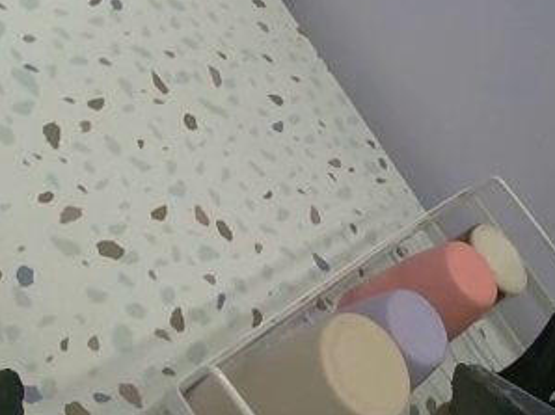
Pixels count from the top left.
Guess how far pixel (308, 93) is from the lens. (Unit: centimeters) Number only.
80.4
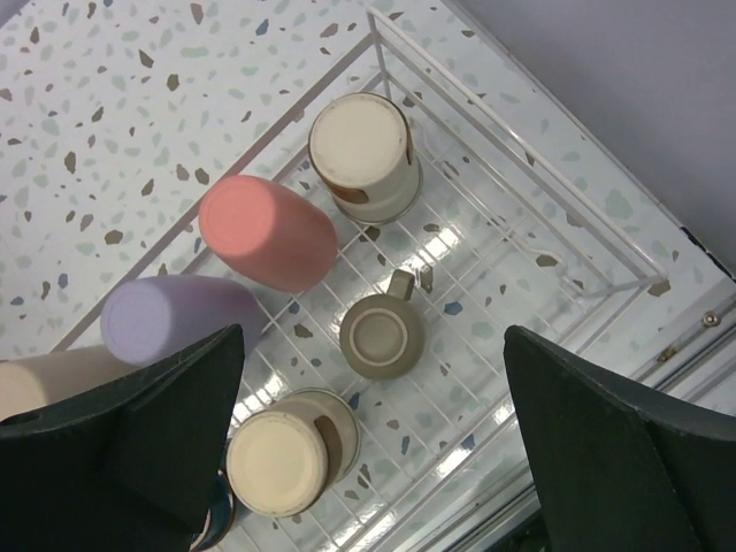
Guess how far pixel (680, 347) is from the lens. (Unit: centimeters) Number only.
38.3
